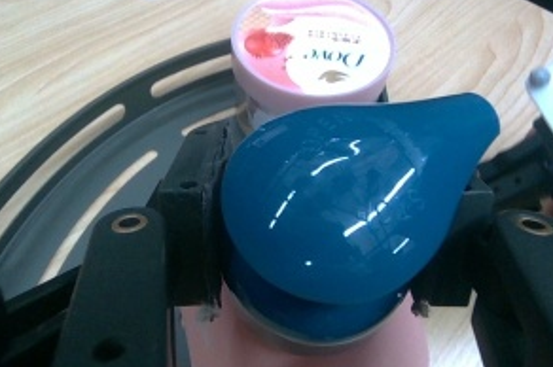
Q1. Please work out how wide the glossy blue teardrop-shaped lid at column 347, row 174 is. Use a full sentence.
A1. Width-wise, the glossy blue teardrop-shaped lid at column 347, row 174 comes in at 45 millimetres.

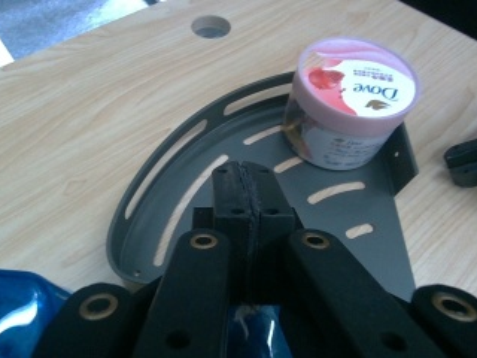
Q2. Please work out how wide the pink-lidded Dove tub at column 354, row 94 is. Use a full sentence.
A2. Width-wise, the pink-lidded Dove tub at column 354, row 94 comes in at 87 millimetres.

